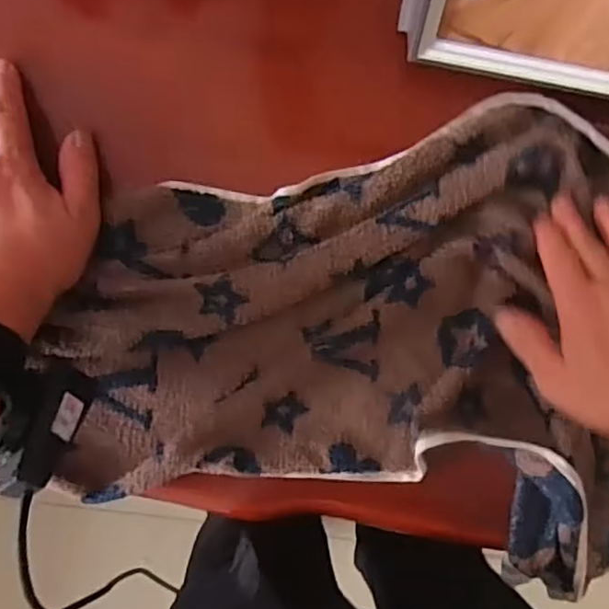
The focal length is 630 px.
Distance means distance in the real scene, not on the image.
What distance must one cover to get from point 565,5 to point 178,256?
25.8 cm

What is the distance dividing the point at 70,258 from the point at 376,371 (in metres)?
0.190

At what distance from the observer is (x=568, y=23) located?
0.335 m

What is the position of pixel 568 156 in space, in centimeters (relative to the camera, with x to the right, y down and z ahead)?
(15.9, -8.9, 36.8)

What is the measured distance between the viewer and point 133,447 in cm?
40.0

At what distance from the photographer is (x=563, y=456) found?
35.9 centimetres

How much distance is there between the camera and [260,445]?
392 millimetres

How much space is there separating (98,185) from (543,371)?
0.923 feet

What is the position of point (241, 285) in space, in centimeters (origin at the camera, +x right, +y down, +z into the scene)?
(-3.6, -1.1, 37.8)

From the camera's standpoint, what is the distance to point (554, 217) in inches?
14.83

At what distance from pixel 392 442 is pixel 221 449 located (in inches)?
4.17

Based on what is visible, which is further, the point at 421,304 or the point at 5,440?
the point at 421,304

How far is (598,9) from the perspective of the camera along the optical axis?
1.058ft

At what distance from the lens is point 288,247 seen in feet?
1.274

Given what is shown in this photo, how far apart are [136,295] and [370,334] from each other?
141 mm

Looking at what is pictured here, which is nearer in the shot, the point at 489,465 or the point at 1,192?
the point at 1,192

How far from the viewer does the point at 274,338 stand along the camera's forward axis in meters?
0.392

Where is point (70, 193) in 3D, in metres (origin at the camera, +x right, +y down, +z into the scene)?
(-0.132, -0.062, 0.379)

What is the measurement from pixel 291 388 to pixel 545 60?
248mm

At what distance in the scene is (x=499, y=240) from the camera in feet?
1.214

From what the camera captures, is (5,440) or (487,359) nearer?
(5,440)
